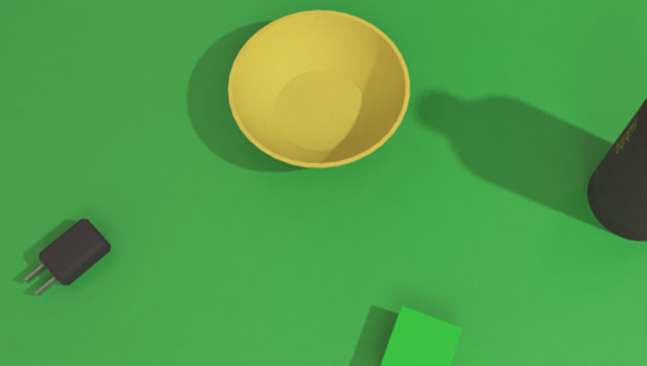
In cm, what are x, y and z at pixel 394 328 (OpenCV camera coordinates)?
(4.6, 9.3, 50.1)

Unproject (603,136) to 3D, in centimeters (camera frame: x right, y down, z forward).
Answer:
(20.7, -3.5, 57.9)

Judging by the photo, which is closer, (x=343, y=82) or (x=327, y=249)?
(x=327, y=249)

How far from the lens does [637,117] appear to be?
47.0 centimetres

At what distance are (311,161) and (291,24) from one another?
0.107 metres

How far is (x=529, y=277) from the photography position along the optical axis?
537 millimetres

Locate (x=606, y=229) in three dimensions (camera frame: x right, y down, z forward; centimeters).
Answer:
(19.8, 3.2, 55.0)

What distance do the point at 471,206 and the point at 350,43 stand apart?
152 millimetres

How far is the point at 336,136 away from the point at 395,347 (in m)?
0.164

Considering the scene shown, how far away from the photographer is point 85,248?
0.530 metres

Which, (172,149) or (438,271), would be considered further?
(172,149)

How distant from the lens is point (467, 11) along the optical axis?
2.055 ft

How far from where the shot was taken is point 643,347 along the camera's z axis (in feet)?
1.693

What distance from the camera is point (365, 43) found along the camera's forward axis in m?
0.584

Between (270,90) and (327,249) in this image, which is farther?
(270,90)

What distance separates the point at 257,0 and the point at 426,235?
0.238 meters

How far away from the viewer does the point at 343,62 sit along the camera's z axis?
59.7 cm

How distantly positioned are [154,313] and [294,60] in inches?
8.43

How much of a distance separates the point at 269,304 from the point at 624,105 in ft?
0.995

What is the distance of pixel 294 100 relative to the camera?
591 millimetres

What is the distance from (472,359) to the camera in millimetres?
515
